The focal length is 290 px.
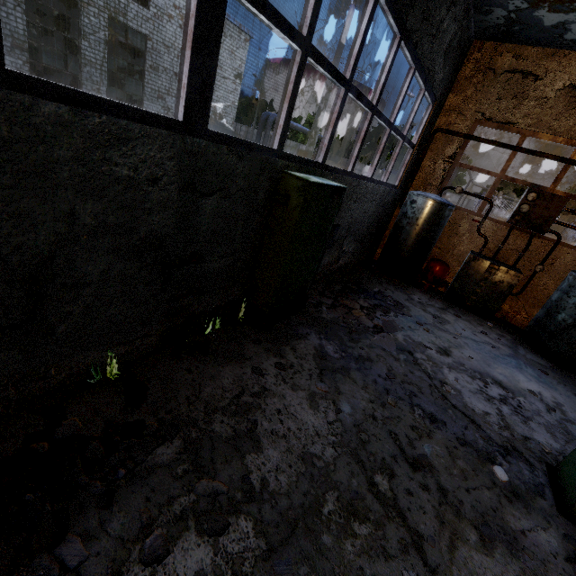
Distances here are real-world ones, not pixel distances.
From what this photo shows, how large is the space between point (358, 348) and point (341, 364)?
70 cm

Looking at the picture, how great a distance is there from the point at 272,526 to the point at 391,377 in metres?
2.98

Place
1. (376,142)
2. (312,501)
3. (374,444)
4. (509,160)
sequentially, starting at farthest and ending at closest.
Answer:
(376,142)
(509,160)
(374,444)
(312,501)

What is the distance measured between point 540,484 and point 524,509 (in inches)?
26.3

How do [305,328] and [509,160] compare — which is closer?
[305,328]

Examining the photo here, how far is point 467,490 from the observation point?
10.9ft

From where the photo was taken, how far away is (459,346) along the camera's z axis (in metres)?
6.54

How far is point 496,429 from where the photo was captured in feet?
14.4

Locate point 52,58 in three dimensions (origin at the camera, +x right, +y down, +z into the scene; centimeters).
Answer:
(-2508, -2450, 3069)

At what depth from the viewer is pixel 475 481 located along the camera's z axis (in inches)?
135

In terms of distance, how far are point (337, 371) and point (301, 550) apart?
2.40m

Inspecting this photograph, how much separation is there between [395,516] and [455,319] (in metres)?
6.50

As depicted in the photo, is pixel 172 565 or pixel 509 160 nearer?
pixel 172 565

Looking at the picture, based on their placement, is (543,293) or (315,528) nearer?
(315,528)

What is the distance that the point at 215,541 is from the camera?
223 centimetres

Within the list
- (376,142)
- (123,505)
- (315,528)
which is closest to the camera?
(123,505)

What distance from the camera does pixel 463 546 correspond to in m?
2.75

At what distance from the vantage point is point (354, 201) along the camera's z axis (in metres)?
6.68

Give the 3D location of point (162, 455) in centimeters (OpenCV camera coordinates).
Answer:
(-116, 155, 266)

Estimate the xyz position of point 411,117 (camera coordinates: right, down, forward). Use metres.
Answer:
(3.14, -4.33, 7.31)

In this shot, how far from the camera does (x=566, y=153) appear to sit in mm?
76562

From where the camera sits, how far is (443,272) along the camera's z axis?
30.0ft

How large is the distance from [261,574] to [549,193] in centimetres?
1024
